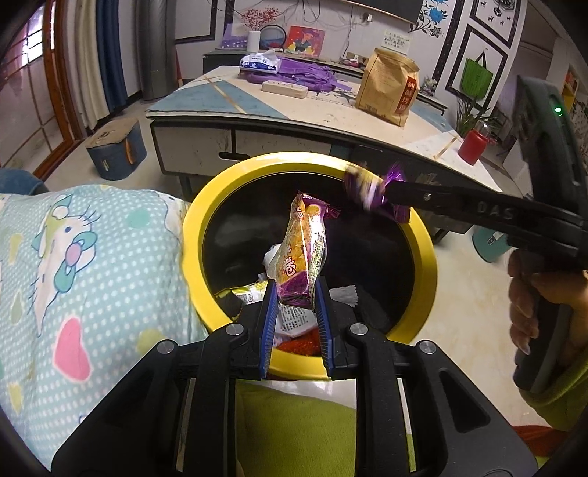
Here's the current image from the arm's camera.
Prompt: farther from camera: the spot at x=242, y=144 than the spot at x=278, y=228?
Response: Yes.

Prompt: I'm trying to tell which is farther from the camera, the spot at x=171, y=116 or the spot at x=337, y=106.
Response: The spot at x=337, y=106.

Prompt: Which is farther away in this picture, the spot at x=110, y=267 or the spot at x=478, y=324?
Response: The spot at x=478, y=324.

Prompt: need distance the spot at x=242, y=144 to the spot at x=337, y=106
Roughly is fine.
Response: Approx. 34 centimetres.

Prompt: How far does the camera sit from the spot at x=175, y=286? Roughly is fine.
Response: Approx. 13 centimetres.

